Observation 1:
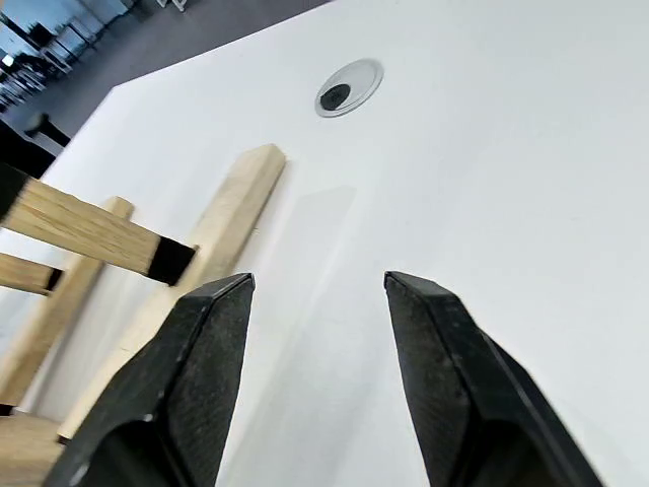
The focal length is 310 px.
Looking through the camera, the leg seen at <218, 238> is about 23 centimetres away.
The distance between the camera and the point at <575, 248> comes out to 13 centimetres.
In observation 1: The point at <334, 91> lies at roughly 26 centimetres from the camera.
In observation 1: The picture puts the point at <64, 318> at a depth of 31 centimetres.
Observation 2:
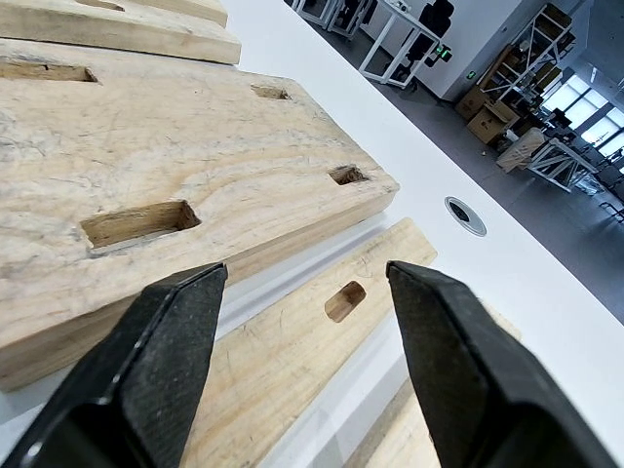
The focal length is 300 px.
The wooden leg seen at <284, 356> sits 11 centimetres from the camera.
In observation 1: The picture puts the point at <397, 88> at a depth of 22 centimetres.
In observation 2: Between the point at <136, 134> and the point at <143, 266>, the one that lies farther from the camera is the point at <136, 134>.
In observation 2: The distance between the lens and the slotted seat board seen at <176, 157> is 13 centimetres.
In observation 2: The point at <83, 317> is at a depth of 8 centimetres.
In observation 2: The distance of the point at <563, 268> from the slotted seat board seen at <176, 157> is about 46 centimetres.
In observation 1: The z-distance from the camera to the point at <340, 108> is 25 centimetres.
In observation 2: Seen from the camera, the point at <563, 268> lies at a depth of 38 centimetres.
